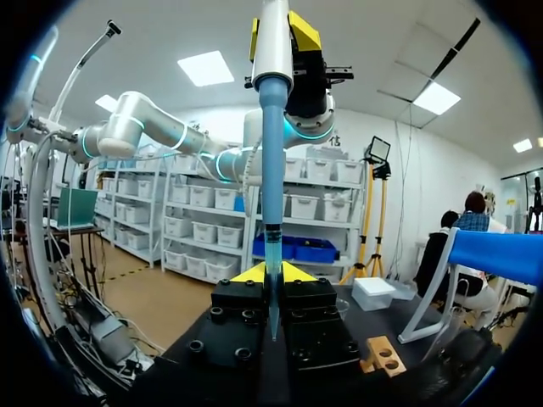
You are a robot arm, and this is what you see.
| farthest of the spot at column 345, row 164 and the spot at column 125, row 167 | the spot at column 125, row 167 |
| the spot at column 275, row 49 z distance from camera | 0.08 m |
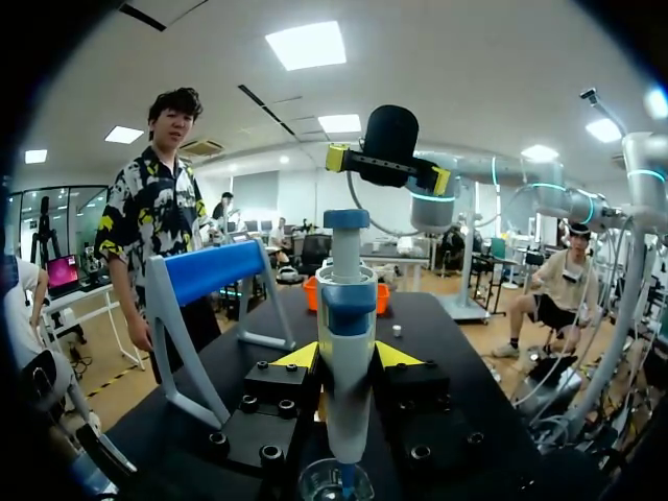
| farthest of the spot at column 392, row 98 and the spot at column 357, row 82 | the spot at column 392, row 98 |
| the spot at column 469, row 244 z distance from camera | 2.36 m |
